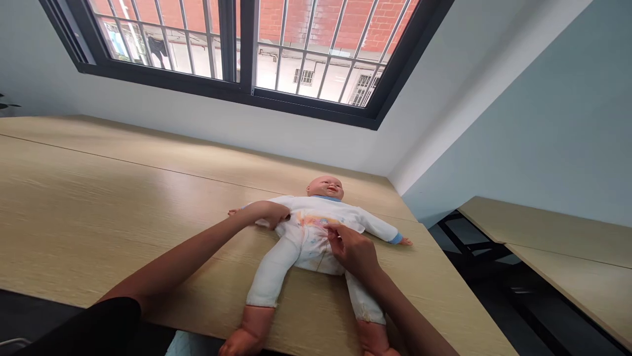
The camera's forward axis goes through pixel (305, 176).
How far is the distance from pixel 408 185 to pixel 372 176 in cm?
20.4

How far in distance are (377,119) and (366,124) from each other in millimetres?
49

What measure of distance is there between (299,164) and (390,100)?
0.506 metres

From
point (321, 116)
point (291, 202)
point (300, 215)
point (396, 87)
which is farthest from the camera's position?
point (321, 116)

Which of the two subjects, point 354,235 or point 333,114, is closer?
point 354,235

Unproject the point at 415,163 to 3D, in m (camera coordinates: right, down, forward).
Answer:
(0.471, -0.074, 0.692)

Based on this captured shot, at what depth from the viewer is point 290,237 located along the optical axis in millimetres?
325

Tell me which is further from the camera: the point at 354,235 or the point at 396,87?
the point at 396,87

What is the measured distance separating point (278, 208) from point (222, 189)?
11.67 inches

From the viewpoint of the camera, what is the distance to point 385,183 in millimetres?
823

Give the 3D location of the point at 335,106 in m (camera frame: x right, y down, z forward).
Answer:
(0.137, -0.409, 0.714)

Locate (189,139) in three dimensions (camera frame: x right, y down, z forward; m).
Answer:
(-0.570, -0.244, 0.802)

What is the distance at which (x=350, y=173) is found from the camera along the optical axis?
815 millimetres

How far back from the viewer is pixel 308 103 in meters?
0.728

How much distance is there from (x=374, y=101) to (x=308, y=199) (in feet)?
2.019

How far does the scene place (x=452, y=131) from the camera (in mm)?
568

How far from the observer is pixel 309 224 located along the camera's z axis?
1.158 ft

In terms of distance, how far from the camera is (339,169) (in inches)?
31.88

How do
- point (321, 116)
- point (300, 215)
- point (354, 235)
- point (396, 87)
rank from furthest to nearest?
point (321, 116), point (396, 87), point (300, 215), point (354, 235)

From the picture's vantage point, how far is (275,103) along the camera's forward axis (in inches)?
30.13

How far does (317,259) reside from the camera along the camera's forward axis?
0.318m

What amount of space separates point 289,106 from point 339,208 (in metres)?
0.654
